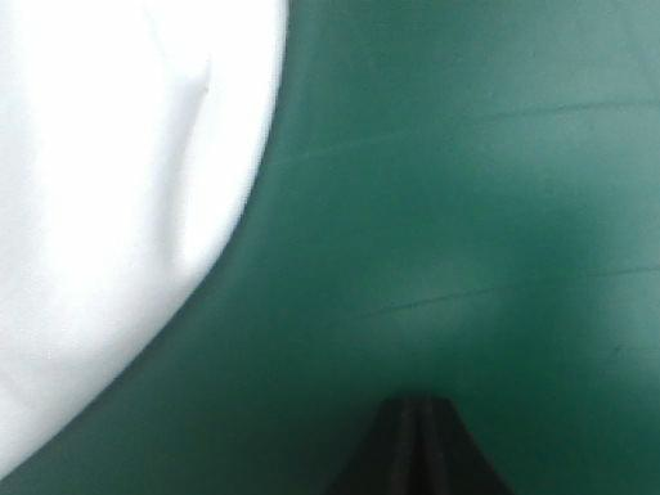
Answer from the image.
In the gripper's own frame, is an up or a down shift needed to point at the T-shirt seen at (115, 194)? up
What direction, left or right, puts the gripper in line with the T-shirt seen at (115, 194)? left
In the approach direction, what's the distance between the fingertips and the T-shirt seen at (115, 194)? 1.2 centimetres
